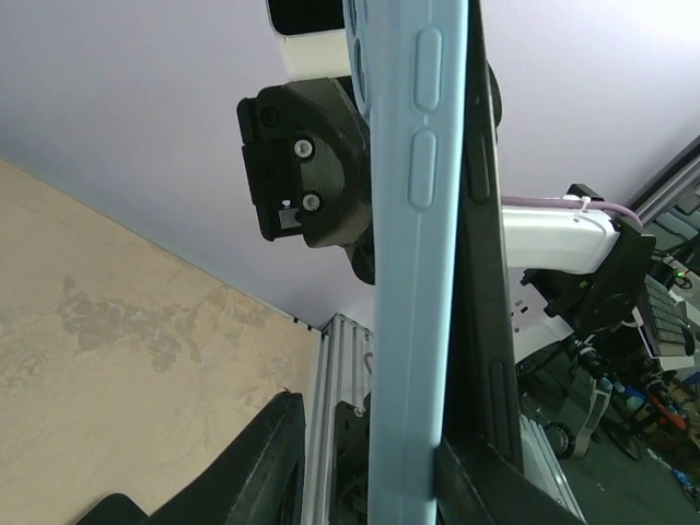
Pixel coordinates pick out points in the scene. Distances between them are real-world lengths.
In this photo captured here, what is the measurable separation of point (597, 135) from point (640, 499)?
3.190 metres

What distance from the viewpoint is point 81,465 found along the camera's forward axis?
1.263ft

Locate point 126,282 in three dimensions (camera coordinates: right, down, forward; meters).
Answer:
(-0.309, 0.026, 0.583)

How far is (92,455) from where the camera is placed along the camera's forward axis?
1.302 ft

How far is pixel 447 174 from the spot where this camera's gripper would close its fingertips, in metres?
0.059

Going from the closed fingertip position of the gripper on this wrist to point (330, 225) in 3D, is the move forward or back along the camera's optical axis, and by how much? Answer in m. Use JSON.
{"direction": "forward", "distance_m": 0.065}

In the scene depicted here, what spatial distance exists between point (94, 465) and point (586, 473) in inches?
119.99

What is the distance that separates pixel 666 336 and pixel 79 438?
2.846 ft

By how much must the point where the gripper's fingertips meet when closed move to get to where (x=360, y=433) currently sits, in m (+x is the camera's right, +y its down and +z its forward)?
(0.012, 0.215, 0.530)

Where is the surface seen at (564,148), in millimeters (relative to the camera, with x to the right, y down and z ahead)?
(342, -185, 680)

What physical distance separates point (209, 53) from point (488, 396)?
0.673m

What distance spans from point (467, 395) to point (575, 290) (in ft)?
1.266

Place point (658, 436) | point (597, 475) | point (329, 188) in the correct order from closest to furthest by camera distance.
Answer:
point (329, 188), point (597, 475), point (658, 436)

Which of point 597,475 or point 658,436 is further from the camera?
point 658,436

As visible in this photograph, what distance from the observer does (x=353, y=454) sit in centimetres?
56.5

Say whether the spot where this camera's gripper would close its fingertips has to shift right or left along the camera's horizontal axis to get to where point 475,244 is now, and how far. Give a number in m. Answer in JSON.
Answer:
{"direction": "right", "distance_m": 0.019}

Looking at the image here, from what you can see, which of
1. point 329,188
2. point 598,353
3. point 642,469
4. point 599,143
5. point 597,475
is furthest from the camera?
point 642,469

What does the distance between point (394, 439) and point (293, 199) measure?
0.138 m

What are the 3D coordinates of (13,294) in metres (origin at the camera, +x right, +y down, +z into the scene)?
(-0.375, 0.034, 0.469)

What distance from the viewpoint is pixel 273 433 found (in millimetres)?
73

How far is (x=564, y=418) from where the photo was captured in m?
1.826

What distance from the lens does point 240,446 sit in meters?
0.067

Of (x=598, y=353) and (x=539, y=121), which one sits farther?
(x=598, y=353)

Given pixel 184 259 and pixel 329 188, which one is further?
pixel 184 259

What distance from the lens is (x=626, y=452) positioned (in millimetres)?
3315

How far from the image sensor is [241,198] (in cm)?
72.1

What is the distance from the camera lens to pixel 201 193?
0.715 m
